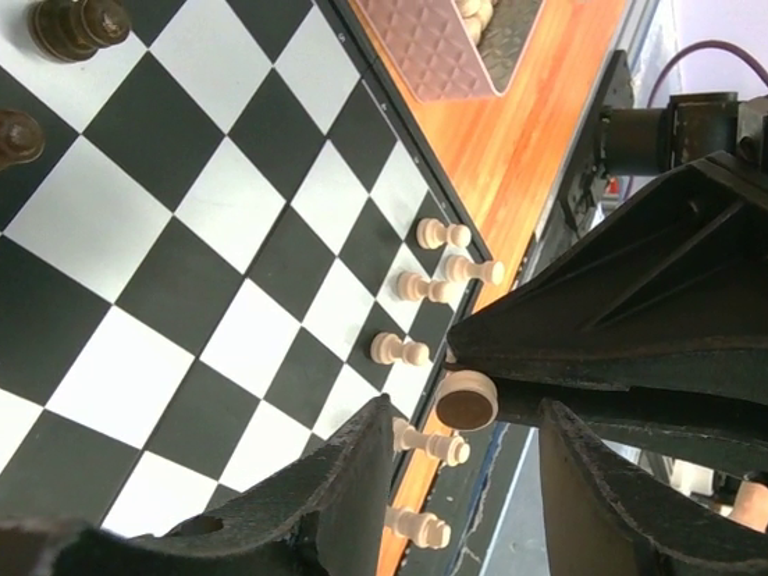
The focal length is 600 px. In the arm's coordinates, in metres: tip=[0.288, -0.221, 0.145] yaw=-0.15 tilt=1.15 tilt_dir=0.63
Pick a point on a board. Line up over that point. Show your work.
Board: pixel (138, 365)
Going straight down, the gripper lands at: (465, 409)
Error right in the picture: about -0.016 m
Error up in the picture: about -0.001 m
Picture right, in the arm's axes = (cos(yaw), sin(yaw)) = (cos(-0.15), sin(-0.15)) = (0.989, -0.149)
Picture up, in the arm's axes = (-sin(yaw), cos(yaw)) = (0.149, 0.989)
Move = error right * picture right + error up * picture up = -0.016 * (0.989, -0.149) + (-0.001) * (0.149, 0.989) = (-0.016, 0.001) m
New position = tip + move = (0.288, -0.221) + (-0.016, 0.001) = (0.272, -0.220) m
Length of the move = sqrt((-0.016)^2 + 0.001^2) = 0.016 m
Already lined up (within 0.02 m)? 0.016 < 0.02, so yes
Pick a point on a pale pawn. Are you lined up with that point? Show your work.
Pale pawn: pixel (393, 351)
Going straight down, the gripper lands at: (465, 409)
Error right in the picture: about 0.107 m, ignoring height (the point only appears left of the landing spot because of the viewpoint)
Error up in the picture: about -0.017 m, ignoring height (the point only appears above the landing spot because of the viewpoint)
Picture right, in the arm's axes = (cos(yaw), sin(yaw)) = (cos(-0.15), sin(-0.15)) = (0.989, -0.149)
Picture up, in the arm's axes = (-sin(yaw), cos(yaw)) = (0.149, 0.989)
Move = error right * picture right + error up * picture up = 0.107 * (0.989, -0.149) + (-0.017) * (0.149, 0.989) = (0.103, -0.033) m
New position = tip + move = (0.288, -0.221) + (0.103, -0.033) = (0.391, -0.254) m
Length of the move = sqrt(0.103^2 + (-0.033)^2) = 0.108 m
Lined up (within 0.02 m)? 0.108 >= 0.02, so no
